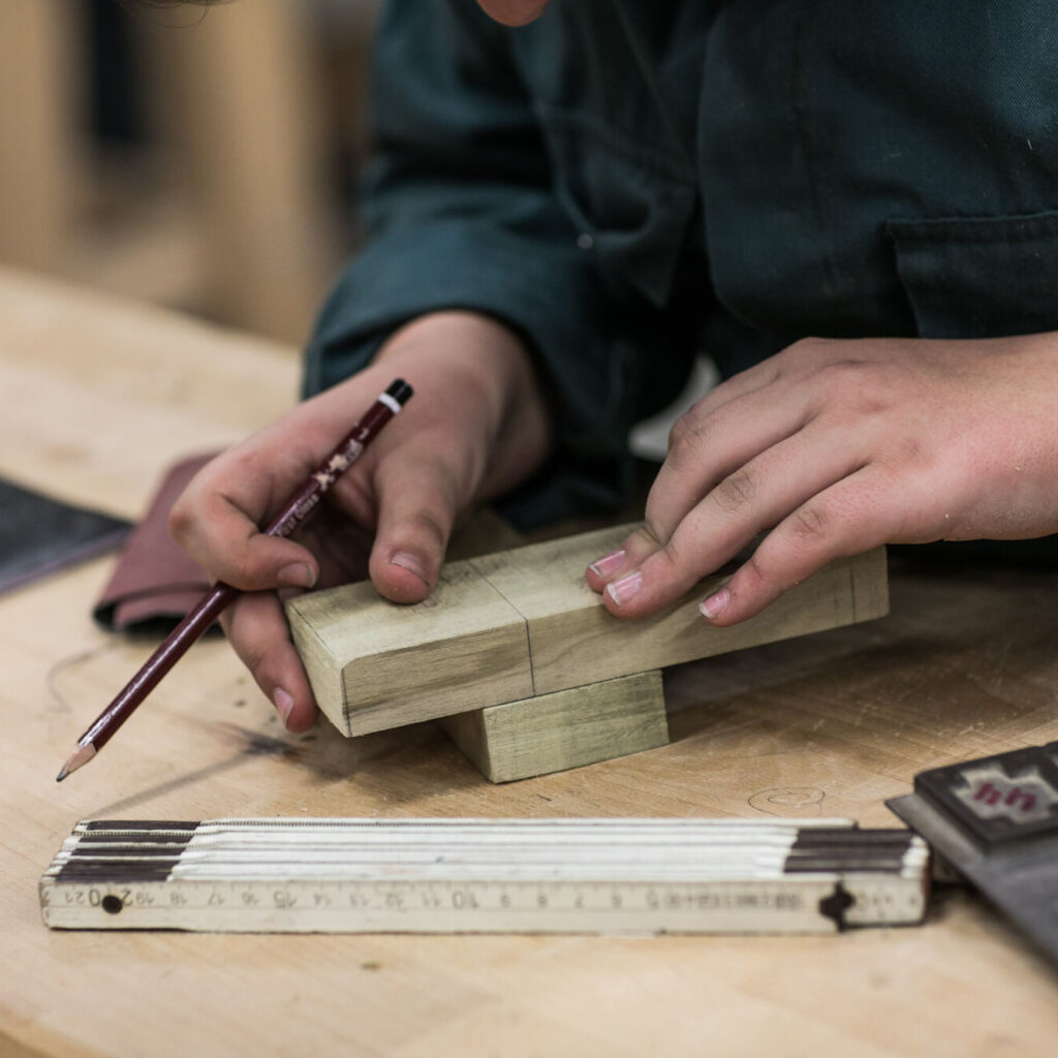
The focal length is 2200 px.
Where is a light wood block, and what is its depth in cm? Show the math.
Pixel: (533, 631)
Endpoints: (305, 657), (884, 589)
Span in pixels = √((884 − 305)² + (657 − 589)²) = 583 px
Actual span ≈ 17.2 cm
Depth = focal length × actual span / span in pixels = 2200 × 17.2 / 583 = 64.9 cm
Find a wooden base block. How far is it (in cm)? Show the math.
Pixel: (563, 728)
Endpoints: (459, 747), (662, 709)
Span in pixels = √((662 − 459)² + (747 − 709)²) = 207 px
Actual span ≈ 6.1 cm
Depth = focal length × actual span / span in pixels = 2200 × 6.1 / 207 = 64.8 cm
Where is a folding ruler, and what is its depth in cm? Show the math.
Pixel: (485, 875)
Endpoints: (47, 875), (923, 875)
Span in pixels = 923 − 47 = 876 px
Actual span ≈ 23.4 cm
Depth = focal length × actual span / span in pixels = 2200 × 23.4 / 876 = 58.8 cm
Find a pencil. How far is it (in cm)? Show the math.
Pixel: (226, 591)
Endpoints: (58, 779), (407, 385)
Span in pixels = √((407 − 58)² + (779 − 385)²) = 526 px
Actual span ≈ 16.4 cm
Depth = focal length × actual span / span in pixels = 2200 × 16.4 / 526 = 68.6 cm
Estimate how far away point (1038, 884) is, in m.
0.554
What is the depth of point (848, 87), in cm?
69.1
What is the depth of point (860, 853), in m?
0.573
